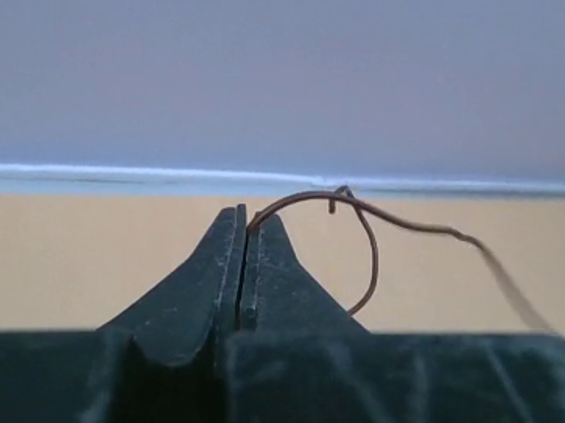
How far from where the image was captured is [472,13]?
56.8 cm

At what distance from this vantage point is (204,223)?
585 mm

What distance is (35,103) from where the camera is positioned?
513mm

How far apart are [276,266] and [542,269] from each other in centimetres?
66.5

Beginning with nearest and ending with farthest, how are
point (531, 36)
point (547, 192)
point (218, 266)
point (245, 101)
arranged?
point (218, 266) → point (245, 101) → point (531, 36) → point (547, 192)

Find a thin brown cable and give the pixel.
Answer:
(375, 262)

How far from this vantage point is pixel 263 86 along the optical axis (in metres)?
0.57

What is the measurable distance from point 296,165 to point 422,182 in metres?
0.17

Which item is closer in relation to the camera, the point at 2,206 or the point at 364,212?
the point at 2,206

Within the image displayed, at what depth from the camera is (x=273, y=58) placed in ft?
1.79

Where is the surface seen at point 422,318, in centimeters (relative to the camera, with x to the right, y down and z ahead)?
(13.3, 10.0, 59.0)

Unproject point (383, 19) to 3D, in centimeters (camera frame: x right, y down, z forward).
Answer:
(9.3, -17.6, 54.5)

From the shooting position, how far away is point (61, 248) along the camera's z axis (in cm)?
51.5

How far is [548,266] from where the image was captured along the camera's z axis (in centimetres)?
70.4

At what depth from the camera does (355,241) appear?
63.1 cm

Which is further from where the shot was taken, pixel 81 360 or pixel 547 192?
pixel 547 192

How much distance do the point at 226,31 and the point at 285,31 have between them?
5.4 centimetres

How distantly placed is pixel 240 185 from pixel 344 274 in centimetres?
14.2
